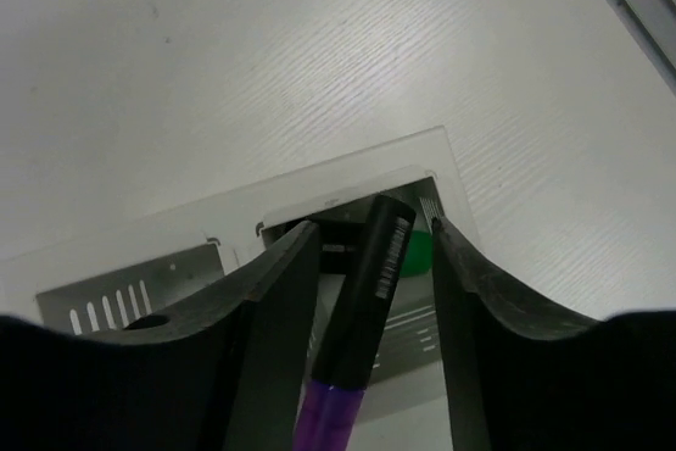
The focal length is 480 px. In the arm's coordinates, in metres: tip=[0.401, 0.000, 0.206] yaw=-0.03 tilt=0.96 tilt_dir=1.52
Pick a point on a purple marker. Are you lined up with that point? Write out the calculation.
Purple marker: at (366, 299)
Where the gripper would land, going straight down: (376, 226)
Offset right in the picture ≈ -0.004 m
Offset up in the picture ≈ -0.026 m
Picture right, in the arm's axes = (cos(yaw), sin(yaw)) = (cos(-0.03), sin(-0.03)) = (1.000, -0.030)
Picture up, in the arm's axes = (-sin(yaw), cos(yaw)) = (0.030, 1.000)
Move = offset right × picture right + offset up × picture up = -0.004 × (1.000, -0.030) + (-0.026) × (0.030, 1.000) = (-0.005, -0.026) m
Target = tip + move = (0.401, 0.000) + (-0.005, -0.026) = (0.396, -0.026) m
Length of the move = √((-0.005)² + (-0.026)²) = 0.026 m
Lined up (within 0.02 m)? 0.026 ≥ 0.02, so no
